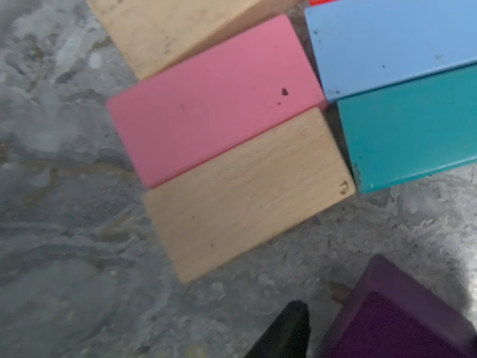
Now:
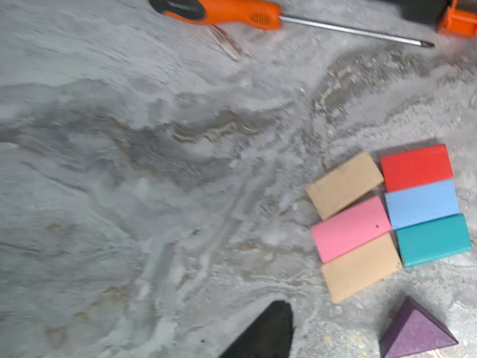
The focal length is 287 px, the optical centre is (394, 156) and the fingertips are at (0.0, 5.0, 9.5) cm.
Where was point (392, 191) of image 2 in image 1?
[322, 4]
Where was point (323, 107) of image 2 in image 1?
out of view
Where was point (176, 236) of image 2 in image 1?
out of view
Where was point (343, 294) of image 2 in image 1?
[207, 260]
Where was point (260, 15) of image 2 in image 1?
out of view
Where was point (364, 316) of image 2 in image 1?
[278, 301]
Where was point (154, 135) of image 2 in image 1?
out of view
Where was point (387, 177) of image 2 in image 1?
out of view
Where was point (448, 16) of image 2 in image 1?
out of view
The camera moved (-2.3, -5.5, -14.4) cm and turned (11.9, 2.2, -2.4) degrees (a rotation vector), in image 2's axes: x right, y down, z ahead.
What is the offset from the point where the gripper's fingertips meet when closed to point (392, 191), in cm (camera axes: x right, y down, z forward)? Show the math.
Same point in image 1: (322, 4)
Lens distortion: small
Without the rotation = (322, 4) rotated by (-11.9, -2.2, 2.4) degrees = (321, 70)
Shift in y = 70 - 191 = -121 px
Pixels from centre = 70 - 156 = -86 px
Depth = (focal length * move down - pixels from centre * move ahead) / shift = (287 * (-5.5) - (-86) * (-14.4)) / (-121) = (-1578.5 - 1238.4) / (-121) = -2816.9 / (-121) = 23.3 cm
Right of the camera = (x - centre x) * depth / focal length = (392 - 394) * 23.3 / 287 = -0.2 cm
Down from the camera = (y - centre y) * depth / focal length = (191 - 156) * 23.3 / 287 = 2.8 cm
From the fingertips = (right, down, depth) - fingertips = (-0.2, 2.8, 23.3) - (0.0, 5.0, 9.5) = (-0.2, -2.2, 13.8) cm
Between the fingers? no
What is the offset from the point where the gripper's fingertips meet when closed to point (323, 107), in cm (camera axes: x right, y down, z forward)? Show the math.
Same point in image 1: out of view, so can't triangulate
Depth by eye ≈ 26.5 cm
Right of the camera ≈ -6.5 cm
Down from the camera ≈ -4.2 cm
From the fingertips = (right, down, depth) - fingertips = (-6.5, -4.2, 26.5) - (0.0, 5.0, 9.5) = (-6.5, -9.2, 17.0) cm
Between the fingers? no
